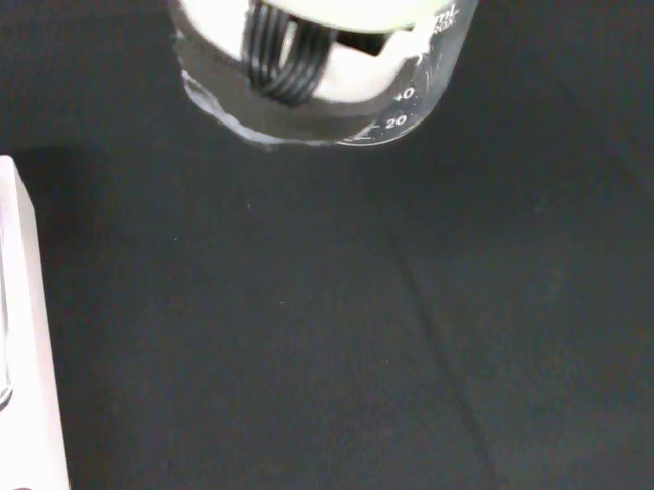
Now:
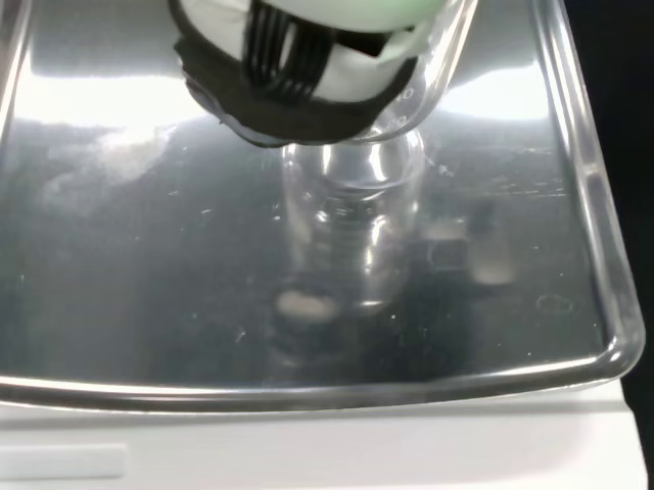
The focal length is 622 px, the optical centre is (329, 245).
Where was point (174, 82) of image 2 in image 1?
out of view
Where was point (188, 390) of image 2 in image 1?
out of view
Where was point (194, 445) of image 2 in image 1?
out of view
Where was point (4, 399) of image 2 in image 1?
out of view
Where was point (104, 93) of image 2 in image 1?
out of view
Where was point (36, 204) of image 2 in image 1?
out of view
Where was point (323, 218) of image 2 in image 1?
out of view
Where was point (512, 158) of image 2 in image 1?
out of view
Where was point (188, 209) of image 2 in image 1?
out of view
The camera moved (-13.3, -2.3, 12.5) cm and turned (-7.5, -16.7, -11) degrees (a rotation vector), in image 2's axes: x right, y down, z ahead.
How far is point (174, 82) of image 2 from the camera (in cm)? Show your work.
Match in image 1: out of view, so can't triangulate
Estimated depth ≈ 20.2 cm
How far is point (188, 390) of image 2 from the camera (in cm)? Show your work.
Match in image 1: out of view, so can't triangulate
Estimated depth ≈ 16.2 cm
